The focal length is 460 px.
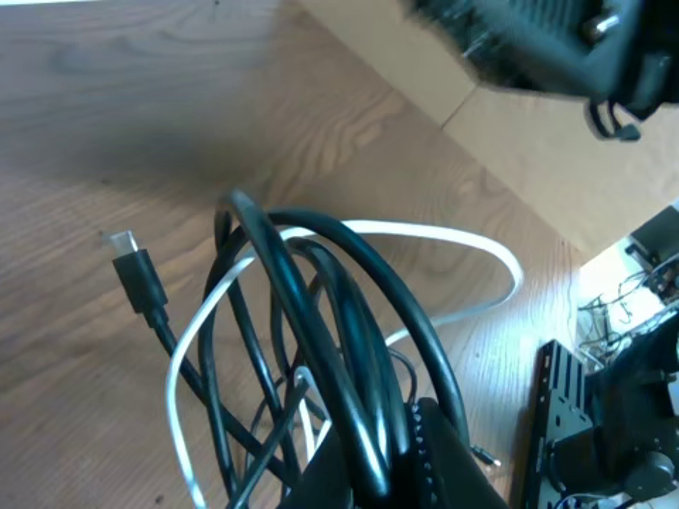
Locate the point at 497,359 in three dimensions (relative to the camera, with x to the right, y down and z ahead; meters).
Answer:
(0.203, 0.135, 0.572)

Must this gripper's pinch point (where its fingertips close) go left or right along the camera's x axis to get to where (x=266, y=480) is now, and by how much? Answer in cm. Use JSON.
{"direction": "left", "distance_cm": 6.1}

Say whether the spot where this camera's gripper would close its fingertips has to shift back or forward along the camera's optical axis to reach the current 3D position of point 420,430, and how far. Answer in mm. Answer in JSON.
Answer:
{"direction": "back", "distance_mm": 20}

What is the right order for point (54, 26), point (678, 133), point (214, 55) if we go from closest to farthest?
point (54, 26) < point (214, 55) < point (678, 133)

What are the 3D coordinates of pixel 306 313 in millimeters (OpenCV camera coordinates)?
(-6, 11, 84)

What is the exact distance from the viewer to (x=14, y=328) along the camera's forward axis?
0.331 m

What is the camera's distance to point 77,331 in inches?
13.78

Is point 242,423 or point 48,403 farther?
point 242,423

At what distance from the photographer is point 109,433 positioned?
1.049 feet

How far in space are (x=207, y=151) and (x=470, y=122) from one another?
0.558 meters

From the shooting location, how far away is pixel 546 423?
0.508m

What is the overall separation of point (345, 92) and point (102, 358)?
0.610 meters

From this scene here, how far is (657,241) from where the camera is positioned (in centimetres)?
327.5

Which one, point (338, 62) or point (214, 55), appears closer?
point (214, 55)

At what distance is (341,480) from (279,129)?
60.9cm

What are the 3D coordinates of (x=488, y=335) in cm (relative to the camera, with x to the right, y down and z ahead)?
(19.9, 10.8, 59.4)

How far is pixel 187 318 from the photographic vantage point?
0.398 m

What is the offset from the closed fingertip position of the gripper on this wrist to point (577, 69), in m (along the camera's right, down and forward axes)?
(0.080, -0.102, 0.065)

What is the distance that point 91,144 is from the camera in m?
0.460

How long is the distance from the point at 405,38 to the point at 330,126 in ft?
0.983

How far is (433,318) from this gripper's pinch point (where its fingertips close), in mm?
476

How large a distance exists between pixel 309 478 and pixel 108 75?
1.895 ft

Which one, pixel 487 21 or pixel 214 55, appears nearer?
pixel 487 21

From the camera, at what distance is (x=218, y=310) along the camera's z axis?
418 mm

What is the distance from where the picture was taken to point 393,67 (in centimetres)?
90.0

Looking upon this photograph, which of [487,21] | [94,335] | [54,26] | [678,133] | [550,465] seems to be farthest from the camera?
[678,133]

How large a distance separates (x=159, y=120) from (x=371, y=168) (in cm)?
30.1
